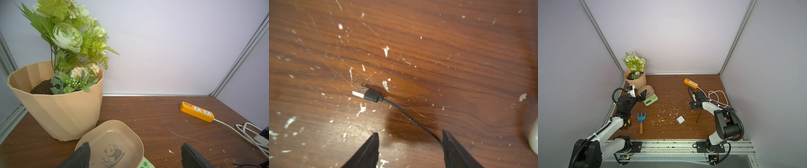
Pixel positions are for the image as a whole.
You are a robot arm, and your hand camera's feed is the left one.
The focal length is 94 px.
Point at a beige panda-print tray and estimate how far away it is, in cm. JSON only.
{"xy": [113, 138], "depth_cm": 27.9}
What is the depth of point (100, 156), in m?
0.239
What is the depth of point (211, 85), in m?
0.705
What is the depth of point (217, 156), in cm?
34.2
